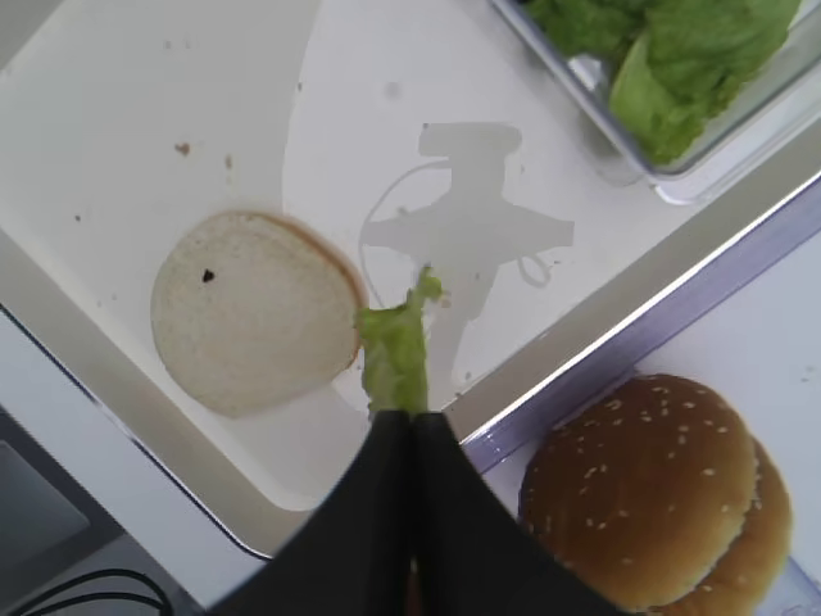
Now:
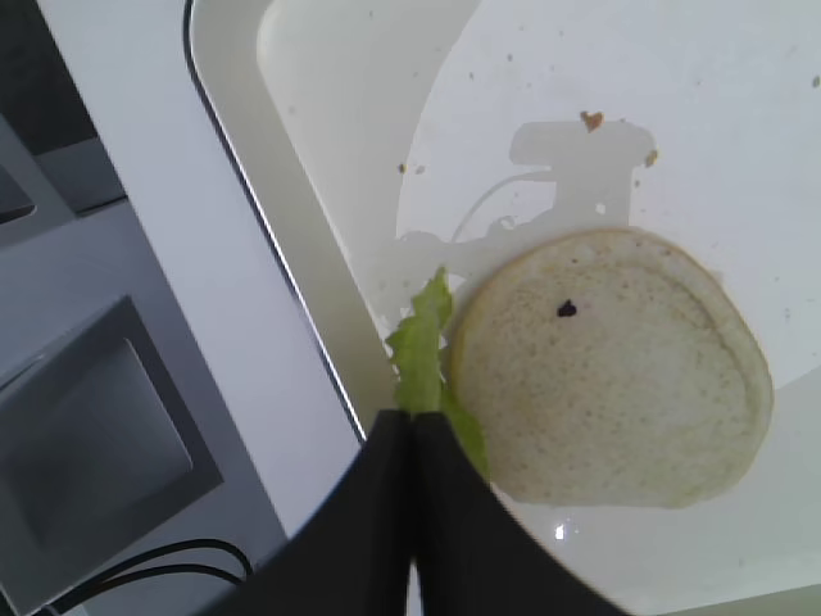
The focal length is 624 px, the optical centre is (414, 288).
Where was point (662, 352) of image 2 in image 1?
[275, 282]
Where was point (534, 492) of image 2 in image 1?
[243, 407]
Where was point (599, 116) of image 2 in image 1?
[186, 145]
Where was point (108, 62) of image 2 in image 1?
out of view
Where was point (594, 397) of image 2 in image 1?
[249, 327]
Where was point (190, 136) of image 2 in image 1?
out of view
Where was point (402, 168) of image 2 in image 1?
[78, 218]
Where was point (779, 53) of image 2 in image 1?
[271, 73]
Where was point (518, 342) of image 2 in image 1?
[189, 308]
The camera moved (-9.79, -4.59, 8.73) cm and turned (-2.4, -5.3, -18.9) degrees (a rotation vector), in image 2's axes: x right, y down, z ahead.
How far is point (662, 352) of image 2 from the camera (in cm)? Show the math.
Match in image 1: (275, 282)
Lens distortion: small
With the camera's turn undone = (275, 282) rotated by (2.4, 5.3, 18.9) degrees = (347, 222)
Disparity in x = 347 - 662 = -315 px
Pixels from centre = 347 - 414 = -67 px
Depth = (focal length * move right - pixels from centre * move ahead) / disparity = (624 * (-9.79) - (-67) * 8.73) / (-315) = (-6108.96 - (-584.91)) / (-315) = -5524.05 / (-315) = 17.5 cm
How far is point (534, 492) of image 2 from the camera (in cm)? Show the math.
Match in image 1: (243, 407)
Lens distortion: small
With the camera's turn undone = (243, 407) rotated by (2.4, 5.3, 18.9) degrees = (279, 328)
Disparity in x = 279 - 534 = -255 px
Pixels from centre = 279 - 414 = -135 px
Depth = (focal length * move right - pixels from centre * move ahead) / disparity = (624 * (-9.79) - (-135) * 8.73) / (-255) = (-6108.96 - (-1178.55)) / (-255) = -4930.41 / (-255) = 19.3 cm
